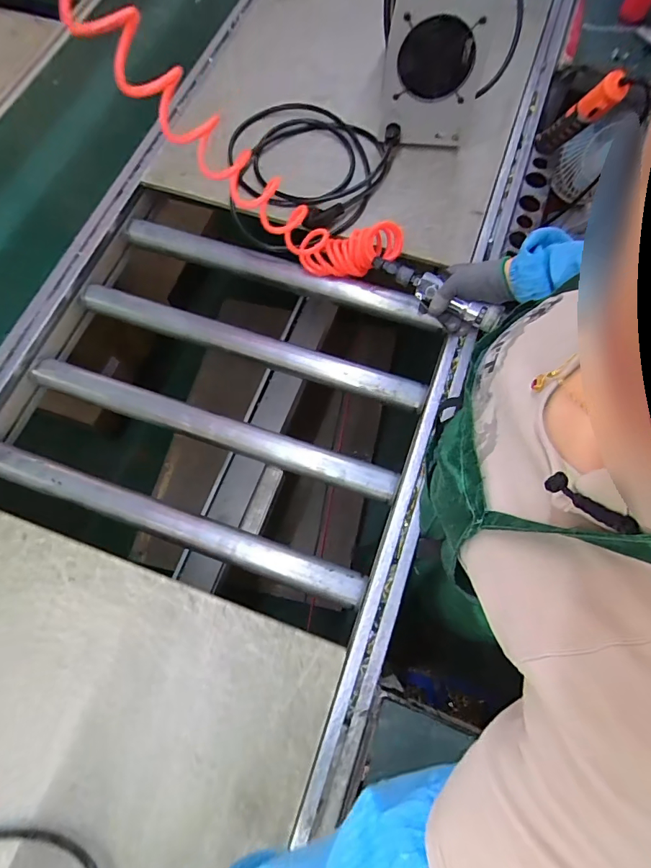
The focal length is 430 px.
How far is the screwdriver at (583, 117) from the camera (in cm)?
70.0
